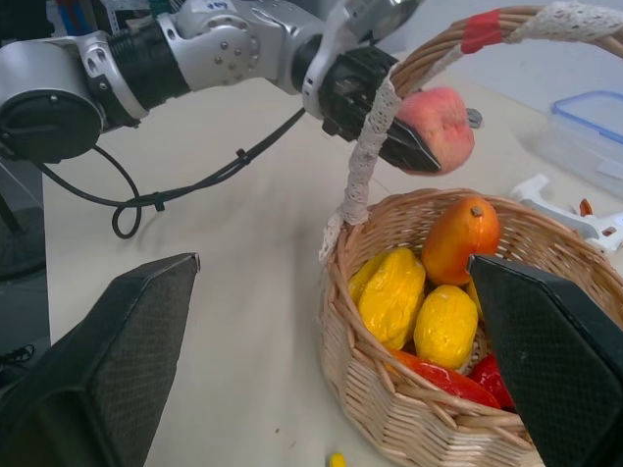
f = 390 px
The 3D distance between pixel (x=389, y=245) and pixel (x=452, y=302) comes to 6.5 cm.
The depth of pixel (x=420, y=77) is 18.5 cm.
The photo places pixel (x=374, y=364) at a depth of 20.9 cm.
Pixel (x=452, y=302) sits 28.1 cm from the camera.
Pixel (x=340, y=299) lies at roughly 23.1 cm from the camera.
